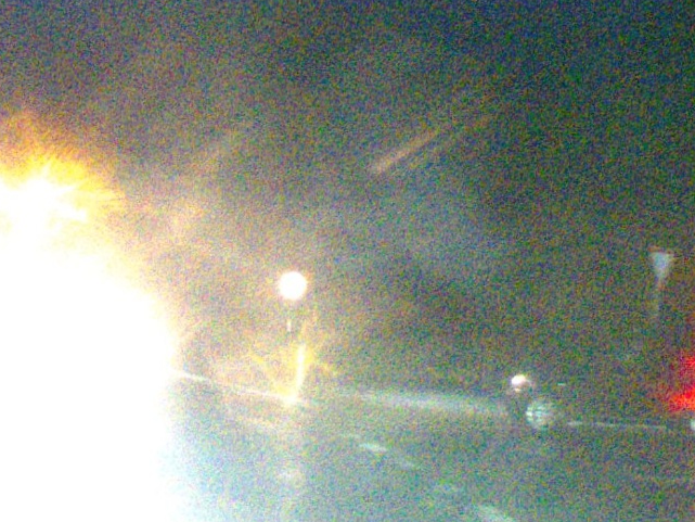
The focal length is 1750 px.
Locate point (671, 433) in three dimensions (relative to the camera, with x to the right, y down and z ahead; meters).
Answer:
(5.46, 2.77, 29.50)

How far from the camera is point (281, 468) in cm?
4471

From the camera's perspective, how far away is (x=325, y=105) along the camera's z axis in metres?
44.9

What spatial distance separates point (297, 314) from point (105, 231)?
27752mm

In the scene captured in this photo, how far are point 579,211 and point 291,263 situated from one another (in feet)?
48.2

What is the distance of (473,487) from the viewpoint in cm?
1760

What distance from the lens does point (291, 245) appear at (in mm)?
44992

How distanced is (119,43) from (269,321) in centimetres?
1823

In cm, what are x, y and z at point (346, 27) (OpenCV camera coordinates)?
(-4, -648, 5145)

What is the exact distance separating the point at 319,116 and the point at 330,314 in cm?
483

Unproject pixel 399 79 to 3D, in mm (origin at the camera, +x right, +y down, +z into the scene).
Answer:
(1606, -5355, 54778)

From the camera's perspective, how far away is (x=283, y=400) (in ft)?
147

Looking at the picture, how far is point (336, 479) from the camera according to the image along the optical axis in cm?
4465

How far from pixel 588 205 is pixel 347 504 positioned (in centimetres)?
1566

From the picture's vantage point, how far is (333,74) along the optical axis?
178 ft

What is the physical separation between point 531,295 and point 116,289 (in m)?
18.9

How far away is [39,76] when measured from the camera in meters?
57.5

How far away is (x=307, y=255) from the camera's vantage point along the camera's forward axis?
45.0 meters
